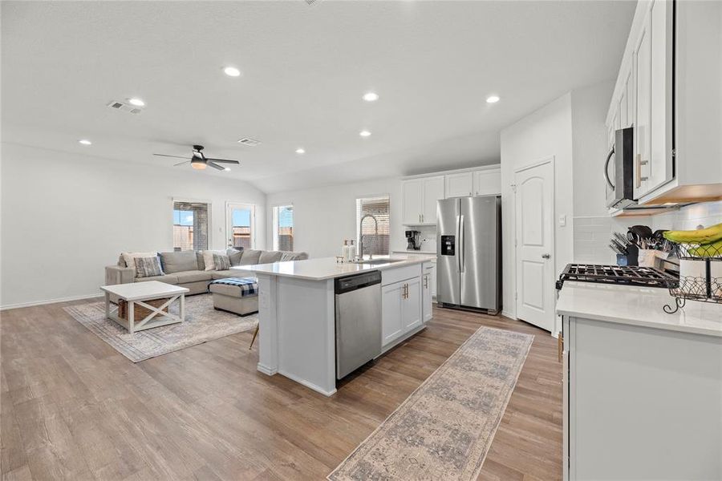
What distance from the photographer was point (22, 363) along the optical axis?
9.25 ft

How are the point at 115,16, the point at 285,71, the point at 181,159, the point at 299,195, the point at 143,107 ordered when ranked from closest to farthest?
the point at 115,16 < the point at 285,71 < the point at 143,107 < the point at 181,159 < the point at 299,195

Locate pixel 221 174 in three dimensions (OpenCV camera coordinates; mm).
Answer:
(-3483, -1647, 7363)

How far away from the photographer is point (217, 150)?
536 cm

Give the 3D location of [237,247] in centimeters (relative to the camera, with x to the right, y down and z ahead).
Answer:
(-329, 18, 790)

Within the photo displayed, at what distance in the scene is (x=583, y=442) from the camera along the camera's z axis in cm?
118

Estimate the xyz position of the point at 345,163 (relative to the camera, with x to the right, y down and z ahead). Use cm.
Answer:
(-33, -163, 629)

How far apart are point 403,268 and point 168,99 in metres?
3.20

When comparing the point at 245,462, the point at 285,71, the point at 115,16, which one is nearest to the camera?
the point at 245,462

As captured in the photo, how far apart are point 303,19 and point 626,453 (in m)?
2.89

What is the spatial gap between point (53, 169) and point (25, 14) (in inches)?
181

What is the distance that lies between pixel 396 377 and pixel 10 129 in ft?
20.3

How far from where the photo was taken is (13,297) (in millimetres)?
4867

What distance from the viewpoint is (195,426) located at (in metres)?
1.90

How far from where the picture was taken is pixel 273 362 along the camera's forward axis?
2.60 m

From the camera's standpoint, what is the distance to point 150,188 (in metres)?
6.44

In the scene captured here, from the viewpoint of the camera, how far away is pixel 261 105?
348 cm

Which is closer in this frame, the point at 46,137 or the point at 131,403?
the point at 131,403

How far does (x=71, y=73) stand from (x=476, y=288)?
209 inches

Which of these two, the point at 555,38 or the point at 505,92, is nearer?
the point at 555,38

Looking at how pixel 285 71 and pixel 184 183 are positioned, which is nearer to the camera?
pixel 285 71

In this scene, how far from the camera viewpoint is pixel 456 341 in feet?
10.9

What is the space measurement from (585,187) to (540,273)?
3.63 ft
